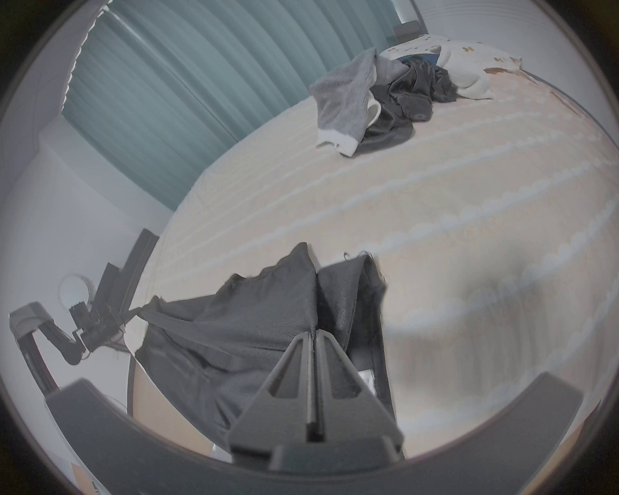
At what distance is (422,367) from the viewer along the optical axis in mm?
92

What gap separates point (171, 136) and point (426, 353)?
7.236ft

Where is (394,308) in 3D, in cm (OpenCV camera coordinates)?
(7.0, 5.1, 12.6)

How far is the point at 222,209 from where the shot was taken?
437mm

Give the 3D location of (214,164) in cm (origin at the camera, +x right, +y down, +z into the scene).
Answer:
(-76.1, -67.3, 114.9)

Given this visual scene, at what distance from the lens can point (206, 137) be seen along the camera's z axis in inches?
50.82

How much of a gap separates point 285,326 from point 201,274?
0.28m

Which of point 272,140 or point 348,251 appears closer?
point 348,251

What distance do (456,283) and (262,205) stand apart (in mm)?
324

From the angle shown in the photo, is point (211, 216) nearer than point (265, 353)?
No

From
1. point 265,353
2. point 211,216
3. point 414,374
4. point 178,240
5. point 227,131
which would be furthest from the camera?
point 227,131

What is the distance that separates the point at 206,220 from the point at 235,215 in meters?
0.18

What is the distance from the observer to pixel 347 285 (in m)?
0.13

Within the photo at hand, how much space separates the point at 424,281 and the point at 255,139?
0.97 metres

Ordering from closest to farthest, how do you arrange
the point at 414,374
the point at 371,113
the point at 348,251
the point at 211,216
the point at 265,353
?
1. the point at 414,374
2. the point at 265,353
3. the point at 348,251
4. the point at 371,113
5. the point at 211,216

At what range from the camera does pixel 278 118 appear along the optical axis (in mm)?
863

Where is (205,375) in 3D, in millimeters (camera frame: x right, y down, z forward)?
(-134, 165, 161)

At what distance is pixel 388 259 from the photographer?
0.488 feet

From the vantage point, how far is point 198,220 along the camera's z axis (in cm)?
52.5

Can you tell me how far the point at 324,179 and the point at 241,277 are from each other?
20.3 centimetres

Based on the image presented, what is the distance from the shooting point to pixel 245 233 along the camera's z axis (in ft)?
0.98

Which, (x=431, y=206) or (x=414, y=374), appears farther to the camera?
(x=431, y=206)

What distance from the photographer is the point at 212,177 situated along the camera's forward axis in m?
0.83
